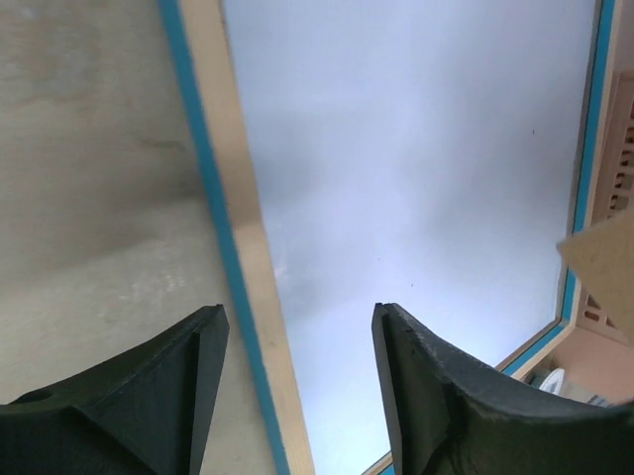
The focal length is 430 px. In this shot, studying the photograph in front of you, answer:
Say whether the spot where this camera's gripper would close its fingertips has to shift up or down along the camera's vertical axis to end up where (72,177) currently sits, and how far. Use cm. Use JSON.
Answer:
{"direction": "up", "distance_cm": 4.8}

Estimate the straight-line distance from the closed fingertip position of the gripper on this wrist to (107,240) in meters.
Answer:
0.08

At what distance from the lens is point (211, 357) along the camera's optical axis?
0.12 meters

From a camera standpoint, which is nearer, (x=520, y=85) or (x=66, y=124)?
(x=66, y=124)

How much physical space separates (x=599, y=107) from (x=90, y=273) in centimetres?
39.4

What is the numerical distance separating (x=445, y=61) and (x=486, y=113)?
56mm

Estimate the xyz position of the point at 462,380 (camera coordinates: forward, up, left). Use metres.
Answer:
(0.080, -0.027, -0.028)

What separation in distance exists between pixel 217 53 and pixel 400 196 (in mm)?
130

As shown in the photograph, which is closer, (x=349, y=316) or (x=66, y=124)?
(x=66, y=124)

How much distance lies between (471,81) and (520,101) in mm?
62

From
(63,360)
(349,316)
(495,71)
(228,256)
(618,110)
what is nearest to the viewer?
(63,360)

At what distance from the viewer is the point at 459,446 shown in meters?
0.07

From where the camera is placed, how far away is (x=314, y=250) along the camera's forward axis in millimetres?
223

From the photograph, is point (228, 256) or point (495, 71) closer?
point (228, 256)

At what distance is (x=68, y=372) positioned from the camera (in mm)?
168

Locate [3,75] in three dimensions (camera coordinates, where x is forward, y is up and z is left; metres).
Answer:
(0.133, 0.050, 0.097)

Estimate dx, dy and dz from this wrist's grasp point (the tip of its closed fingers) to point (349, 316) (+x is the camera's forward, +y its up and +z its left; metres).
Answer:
(0.103, -0.020, -0.025)

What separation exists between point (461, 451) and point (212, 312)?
0.287 feet

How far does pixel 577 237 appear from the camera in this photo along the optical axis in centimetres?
14.0

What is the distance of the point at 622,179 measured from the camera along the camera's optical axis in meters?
0.39

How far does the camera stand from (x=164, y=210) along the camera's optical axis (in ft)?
0.57

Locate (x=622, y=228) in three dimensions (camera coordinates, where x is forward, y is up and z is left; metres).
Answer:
(0.135, 0.003, -0.099)

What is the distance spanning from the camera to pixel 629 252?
0.449 feet

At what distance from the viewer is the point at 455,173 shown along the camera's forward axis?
27.6 cm

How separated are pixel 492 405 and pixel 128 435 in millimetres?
59

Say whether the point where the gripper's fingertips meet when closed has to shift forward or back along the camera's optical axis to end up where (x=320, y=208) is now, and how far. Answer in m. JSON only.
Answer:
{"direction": "forward", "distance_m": 0.070}

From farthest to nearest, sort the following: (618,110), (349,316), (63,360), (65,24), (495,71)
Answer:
1. (618,110)
2. (495,71)
3. (349,316)
4. (63,360)
5. (65,24)
